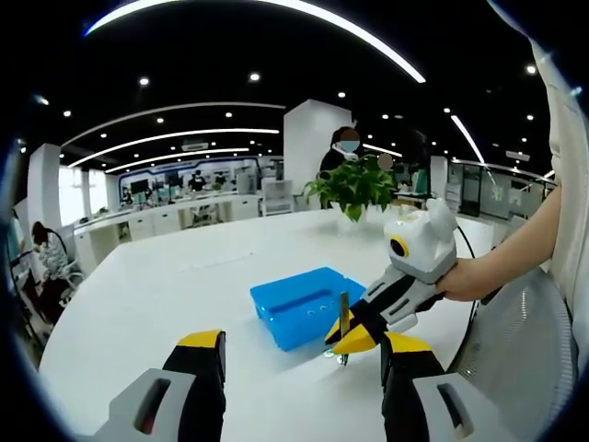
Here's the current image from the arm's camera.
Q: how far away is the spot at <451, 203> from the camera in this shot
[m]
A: 4.614 m.
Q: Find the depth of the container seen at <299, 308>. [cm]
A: 34.1 cm.
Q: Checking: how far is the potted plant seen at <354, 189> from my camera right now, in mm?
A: 668 mm.
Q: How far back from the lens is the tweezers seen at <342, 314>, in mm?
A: 200 mm.
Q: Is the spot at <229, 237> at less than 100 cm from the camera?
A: Yes.
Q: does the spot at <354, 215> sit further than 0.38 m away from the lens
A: Yes.
